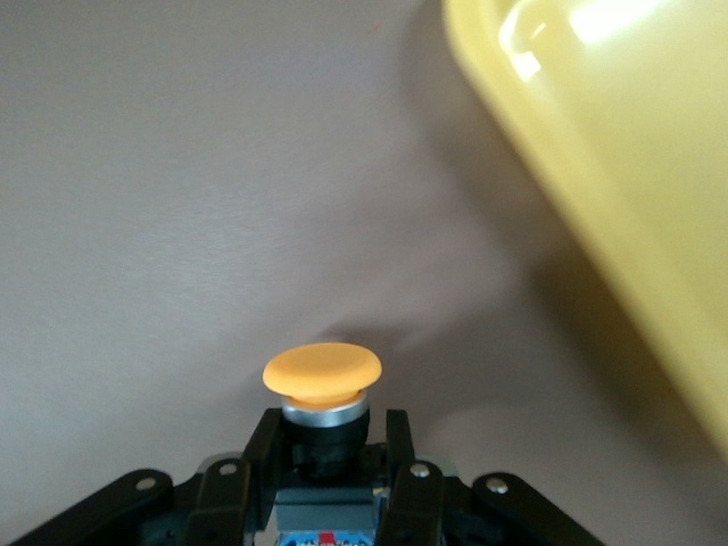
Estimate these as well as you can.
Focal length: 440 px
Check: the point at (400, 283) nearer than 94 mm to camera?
nope

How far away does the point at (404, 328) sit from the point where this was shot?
~187 mm

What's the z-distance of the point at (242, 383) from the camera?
~193 mm

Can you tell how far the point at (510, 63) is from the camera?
~169 mm

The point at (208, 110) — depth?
~180 mm

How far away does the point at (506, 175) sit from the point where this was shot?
~175 mm

